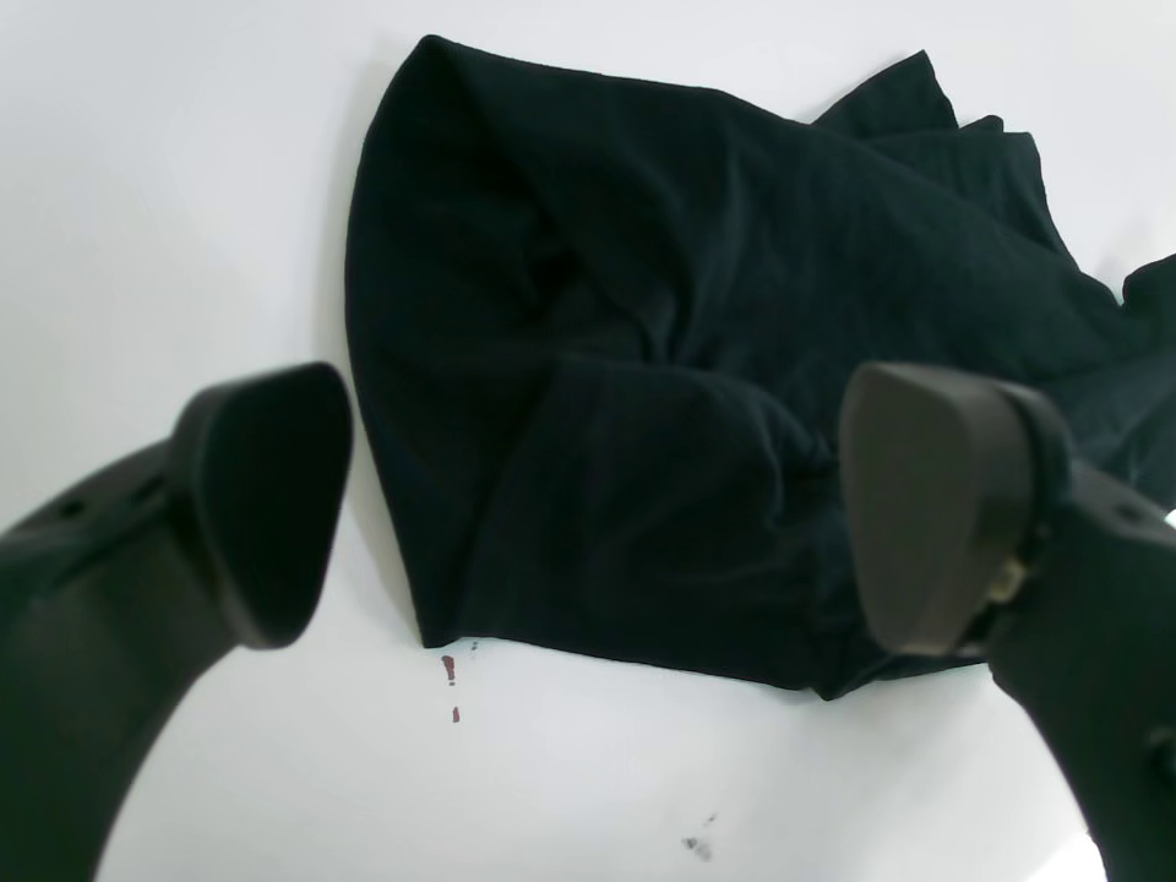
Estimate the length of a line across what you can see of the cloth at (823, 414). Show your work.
Real size ≈ 30.0 cm
Opposite edges: (813, 688), (835, 105)
Size in the image = √((835 - 813)² + (688 - 105)²) = 583 px
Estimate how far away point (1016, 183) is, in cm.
40.8
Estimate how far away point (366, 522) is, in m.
0.231
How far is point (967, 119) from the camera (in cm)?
40.9
